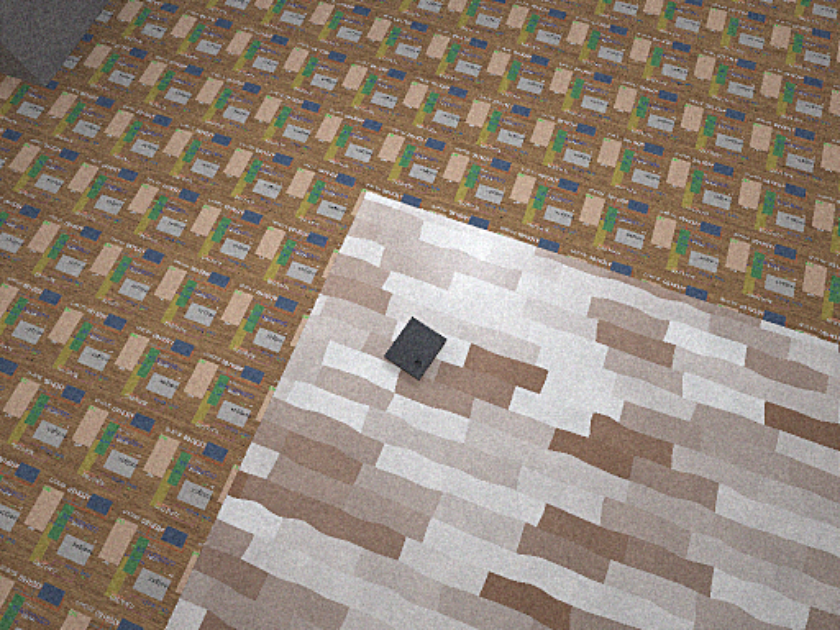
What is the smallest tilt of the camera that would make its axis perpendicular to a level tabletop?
18°
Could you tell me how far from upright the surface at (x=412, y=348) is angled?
90°
